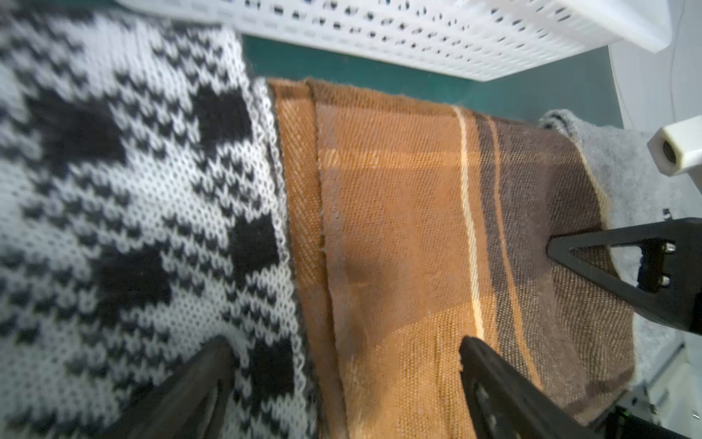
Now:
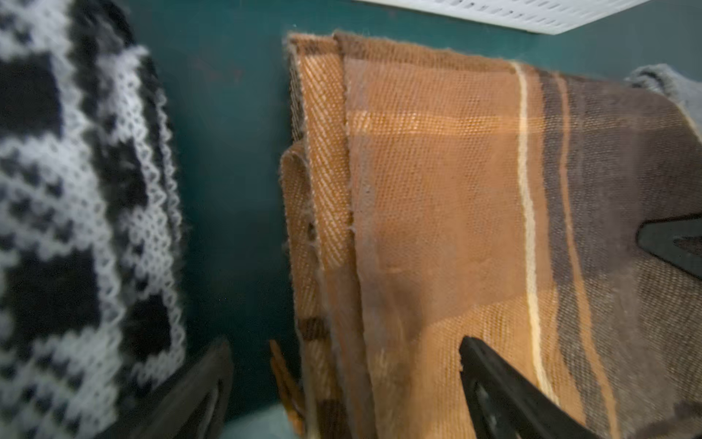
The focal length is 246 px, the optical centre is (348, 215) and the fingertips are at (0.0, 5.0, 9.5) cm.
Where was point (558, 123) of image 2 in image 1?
[491, 157]
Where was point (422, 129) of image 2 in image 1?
[382, 164]
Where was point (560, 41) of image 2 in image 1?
[489, 87]
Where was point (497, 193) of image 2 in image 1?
[445, 215]
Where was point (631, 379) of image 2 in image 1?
[554, 368]
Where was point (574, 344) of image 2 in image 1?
[510, 341]
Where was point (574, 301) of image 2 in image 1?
[509, 304]
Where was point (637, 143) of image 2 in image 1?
[547, 175]
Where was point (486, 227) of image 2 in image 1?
[437, 245]
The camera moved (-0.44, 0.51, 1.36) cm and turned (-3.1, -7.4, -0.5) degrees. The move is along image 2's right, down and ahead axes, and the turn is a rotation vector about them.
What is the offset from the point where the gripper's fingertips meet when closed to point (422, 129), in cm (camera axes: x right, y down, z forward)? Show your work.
In image 1: (382, 164)
Lens distortion: small
With the camera's turn undone = (382, 164) rotated by (3.1, 7.4, 0.5) degrees = (416, 149)
Disparity in y = 149 - 129 = 20 px
Pixels from centre = 149 - 215 = -66 px
Depth = (focal length × move down - pixels from centre × move ahead) / disparity = (246 × 0.51 - (-66) × 1.36) / 20 = (125.46 - (-89.76)) / 20 = 215.22 / 20 = 10.8 cm
Right of the camera ≈ 3.3 cm
Down from the camera ≈ -3.5 cm
Offset = (right, down, depth) - fingertips = (3.3, -3.5, 10.8) - (0.0, 5.0, 9.5) = (3.3, -8.5, 1.3) cm
Would the fingertips close on that exact spot? no
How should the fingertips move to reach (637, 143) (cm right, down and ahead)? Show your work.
In image 1: (547, 175)
Lens distortion: small
With the camera's turn undone = (547, 175) rotated by (3.1, 7.4, 0.5) degrees = (609, 157)
Disparity in x = 609 - 637 = -28 px
Pixels from centre = 609 - 348 = 261 px
Depth = (focal length × move right - pixels from centre × move ahead) / disparity = (246 × (-0.44) - 261 × 1.36) / (-28) = (-108.24 - 354.96) / (-28) = -463.2 / (-28) = 16.5 cm
Right of the camera ≈ 19.5 cm
Down from the camera ≈ -4.5 cm
Offset = (right, down, depth) - fingertips = (19.5, -4.5, 16.5) - (0.0, 5.0, 9.5) = (19.5, -9.5, 7.0) cm
Would the fingertips close on that exact spot? no
